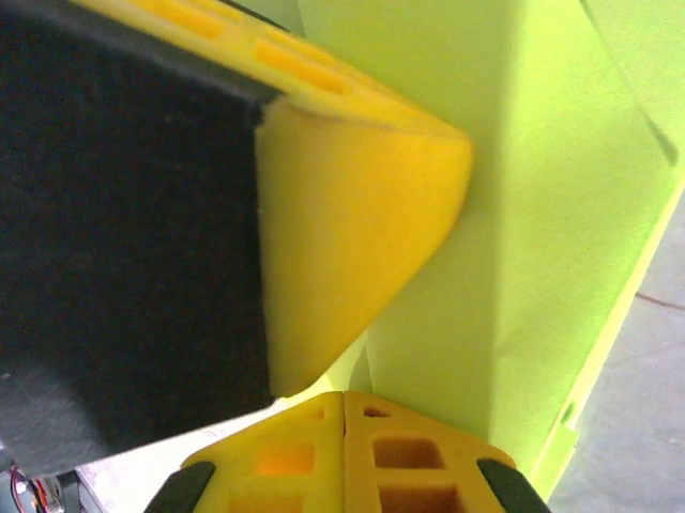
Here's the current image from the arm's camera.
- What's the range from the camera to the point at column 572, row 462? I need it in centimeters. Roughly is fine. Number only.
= 7
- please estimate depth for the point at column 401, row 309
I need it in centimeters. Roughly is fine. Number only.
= 7
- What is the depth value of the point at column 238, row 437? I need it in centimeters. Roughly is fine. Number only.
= 7
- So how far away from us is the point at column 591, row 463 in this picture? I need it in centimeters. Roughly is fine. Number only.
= 6
